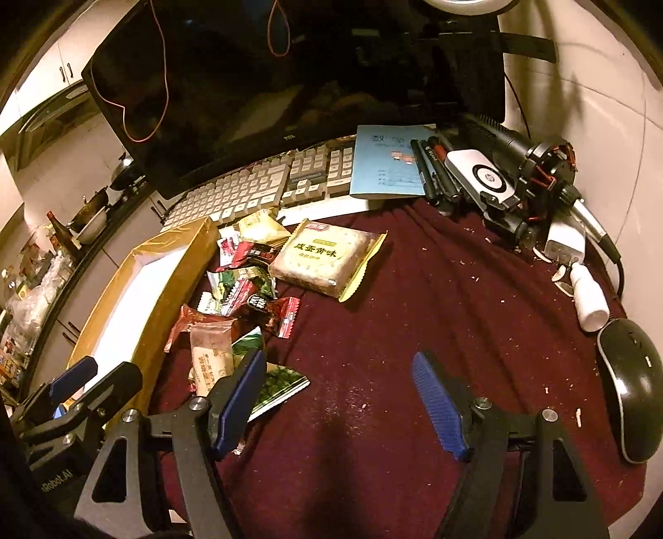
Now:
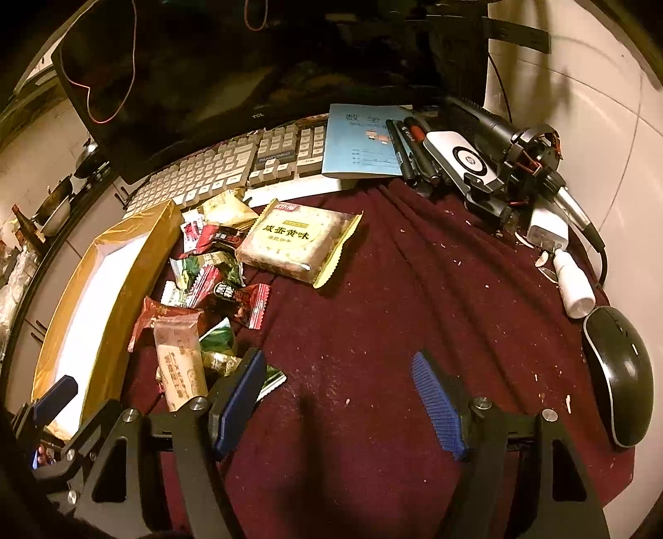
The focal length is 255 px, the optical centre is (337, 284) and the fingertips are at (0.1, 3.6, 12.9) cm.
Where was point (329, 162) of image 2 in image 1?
[357, 183]
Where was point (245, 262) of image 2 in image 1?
[278, 277]
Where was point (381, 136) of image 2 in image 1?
[406, 156]
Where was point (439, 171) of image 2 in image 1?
[460, 189]
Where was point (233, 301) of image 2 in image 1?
[265, 311]
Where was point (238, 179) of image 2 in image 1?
[272, 199]
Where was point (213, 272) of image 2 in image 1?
[247, 285]
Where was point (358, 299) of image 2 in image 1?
[380, 313]
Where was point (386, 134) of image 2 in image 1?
[411, 154]
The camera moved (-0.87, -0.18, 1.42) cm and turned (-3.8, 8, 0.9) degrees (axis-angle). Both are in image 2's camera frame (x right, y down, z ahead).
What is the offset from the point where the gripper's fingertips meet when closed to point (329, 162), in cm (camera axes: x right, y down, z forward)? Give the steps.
Match in image 1: (357, 183)
Lens distortion: too large to triangulate
Depth ≈ 24.0 cm
Right of the camera ≈ -0.8 cm
Down from the camera ≈ -12.5 cm
From the fingertips = (right, down, depth) - fingertips = (-0.8, -12.5, 24.0) - (0.1, 3.6, 12.9) = (-0.9, -16.1, 11.1) cm
Between the fingers? no
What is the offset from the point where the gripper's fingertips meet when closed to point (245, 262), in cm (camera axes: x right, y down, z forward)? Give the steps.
Match in image 1: (278, 277)
Lens distortion: small
With the camera's turn undone = (278, 277) rotated by (3.8, -8, -0.9) degrees = (238, 261)
Shift in x = 238 - 245 = -7 px, too small to triangulate
Depth ≈ 20.8 cm
Right of the camera ≈ -7.8 cm
Down from the camera ≈ -1.9 cm
From the fingertips = (right, down, depth) - fingertips = (-7.8, -1.9, 20.8) - (0.1, 3.6, 12.9) = (-7.9, -5.5, 7.9) cm
Between the fingers? no
